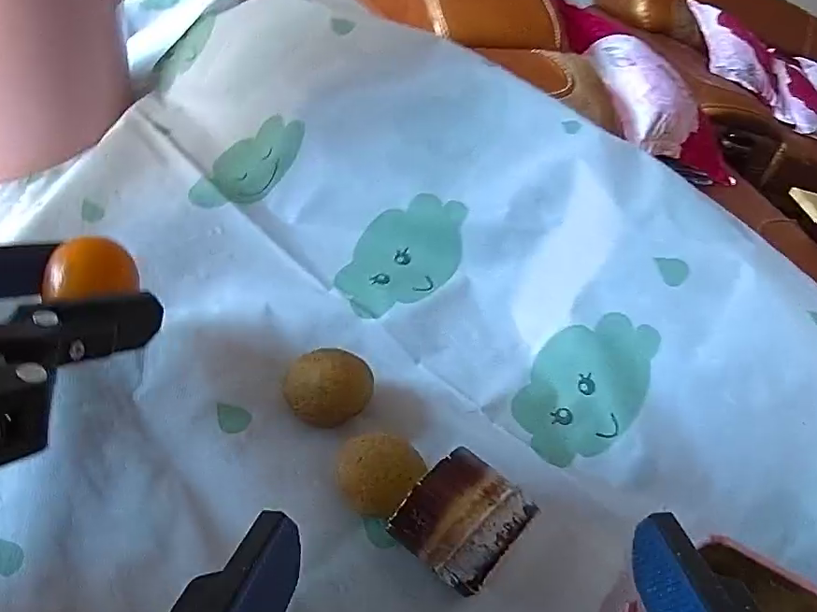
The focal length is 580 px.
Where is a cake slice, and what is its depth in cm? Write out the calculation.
Location: (461, 519)
Edges: (425, 565), (499, 473)
Apparent size = sqrt((499 - 425)^2 + (565 - 473)^2) = 118 px
Physical size ≈ 3.2 cm
Depth = focal length * physical size / apparent size = 580 * 3.2 / 118 = 15.7 cm
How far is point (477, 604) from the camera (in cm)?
16.2
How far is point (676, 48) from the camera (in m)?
1.83
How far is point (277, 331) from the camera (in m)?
0.21
